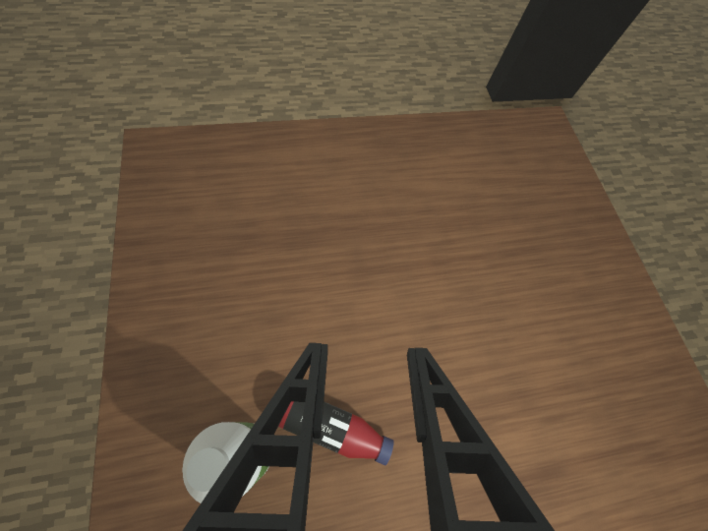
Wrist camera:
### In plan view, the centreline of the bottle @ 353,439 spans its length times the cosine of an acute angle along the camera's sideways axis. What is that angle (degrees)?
22°

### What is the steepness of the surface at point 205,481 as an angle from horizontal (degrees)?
0°

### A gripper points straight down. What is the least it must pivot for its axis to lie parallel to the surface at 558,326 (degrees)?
90°

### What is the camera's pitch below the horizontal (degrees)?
66°

